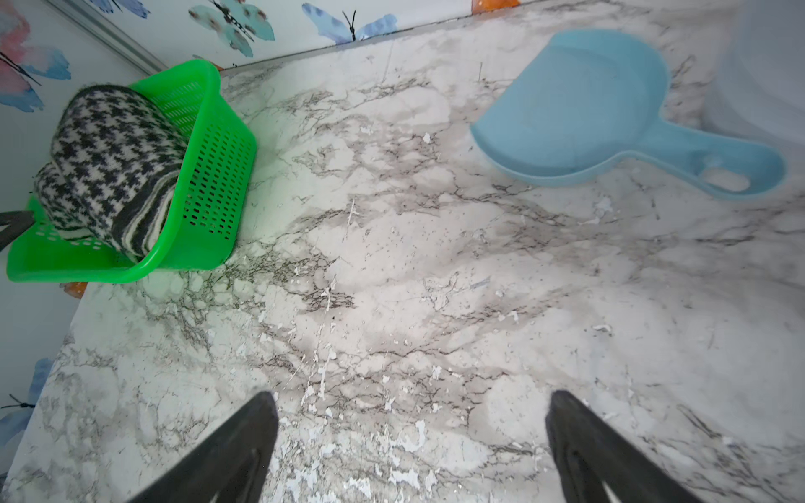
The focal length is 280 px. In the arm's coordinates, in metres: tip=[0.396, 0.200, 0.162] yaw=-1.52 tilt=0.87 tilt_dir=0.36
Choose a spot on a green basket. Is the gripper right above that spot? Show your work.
Green basket: at (199, 231)
Spot straight below the gripper: (469, 381)
Error right in the picture ≈ -0.280 m
Error up in the picture ≈ 0.140 m
Picture right, in the arm's axes = (cos(yaw), sin(yaw)) = (cos(-1.52), sin(-1.52)) = (0.051, -0.999)
Picture up, in the arm's axes = (-sin(yaw), cos(yaw)) = (0.999, 0.051)
Move = error right × picture right + error up × picture up = -0.280 × (0.051, -0.999) + 0.140 × (0.999, 0.051) = (0.126, 0.287) m
Goal = tip + move = (0.396, 0.200) + (0.126, 0.287) = (0.522, 0.487) m
Distance to move = √(0.126² + 0.287²) = 0.313 m
Lined up (within 0.02 m)? 0.313 ≥ 0.02, so no
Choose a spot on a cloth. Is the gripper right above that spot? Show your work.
Cloth: at (105, 187)
Spot straight below the gripper: (469, 381)
Error right in the picture ≈ -0.381 m
Error up in the picture ≈ 0.186 m
Picture right, in the arm's axes = (cos(yaw), sin(yaw)) = (cos(-1.52), sin(-1.52)) = (0.051, -0.999)
Picture up, in the arm's axes = (-sin(yaw), cos(yaw)) = (0.999, 0.051)
Move = error right × picture right + error up × picture up = -0.381 × (0.051, -0.999) + 0.186 × (0.999, 0.051) = (0.166, 0.390) m
Goal = tip + move = (0.396, 0.200) + (0.166, 0.390) = (0.562, 0.590) m
Distance to move = √(0.166² + 0.390²) = 0.424 m
Lined up (within 0.02 m)? 0.424 ≥ 0.02, so no
